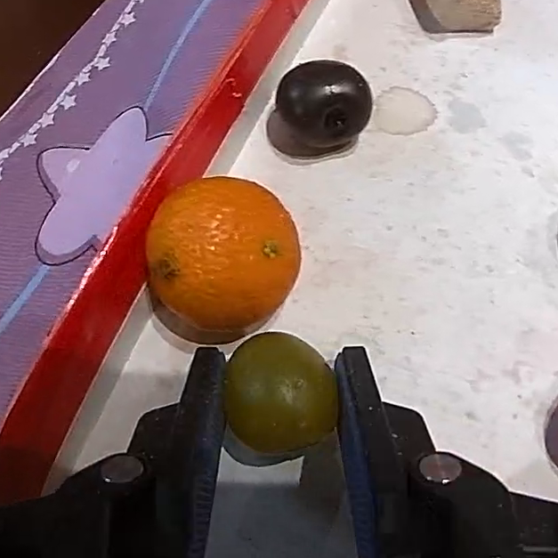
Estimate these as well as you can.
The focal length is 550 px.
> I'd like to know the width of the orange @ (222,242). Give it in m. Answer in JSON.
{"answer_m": 0.034}
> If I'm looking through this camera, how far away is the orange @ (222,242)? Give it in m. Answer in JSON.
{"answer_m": 0.113}
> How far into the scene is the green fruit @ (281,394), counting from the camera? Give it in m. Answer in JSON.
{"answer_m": 0.107}
